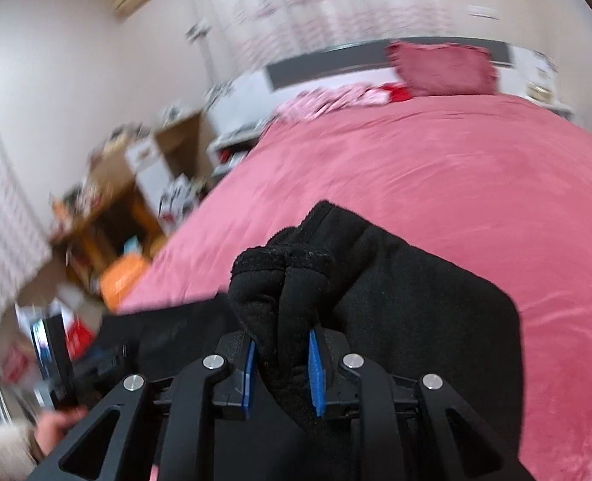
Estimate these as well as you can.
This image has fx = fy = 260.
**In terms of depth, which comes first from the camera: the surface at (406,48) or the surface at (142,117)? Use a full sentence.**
Checking the surface at (406,48) against the surface at (142,117), the one with less depth is the surface at (406,48).

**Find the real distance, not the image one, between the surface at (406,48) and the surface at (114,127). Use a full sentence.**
The estimated distance from the surface at (114,127) to the surface at (406,48) is 2.24 m.

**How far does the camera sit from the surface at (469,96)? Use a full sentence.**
The surface at (469,96) lies at roughly 1.15 m from the camera.

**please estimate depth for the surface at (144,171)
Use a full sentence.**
From where the picture was taken, the surface at (144,171) is about 1.37 m away.

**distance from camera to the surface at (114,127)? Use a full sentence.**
In this image, the depth of the surface at (114,127) is roughly 1.62 m.

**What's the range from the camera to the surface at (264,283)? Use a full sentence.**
From the lens, the surface at (264,283) is about 0.11 m away.

